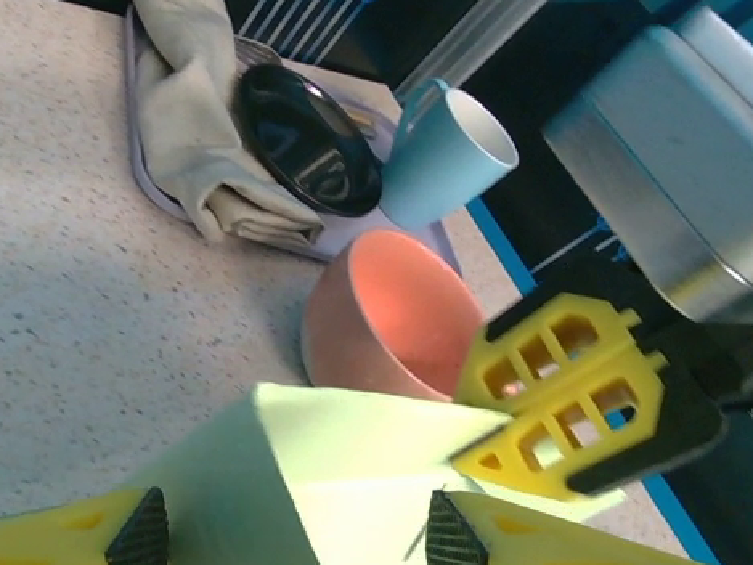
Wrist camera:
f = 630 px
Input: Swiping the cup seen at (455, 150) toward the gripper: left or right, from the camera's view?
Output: left
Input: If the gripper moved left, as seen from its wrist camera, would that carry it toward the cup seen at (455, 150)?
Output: no
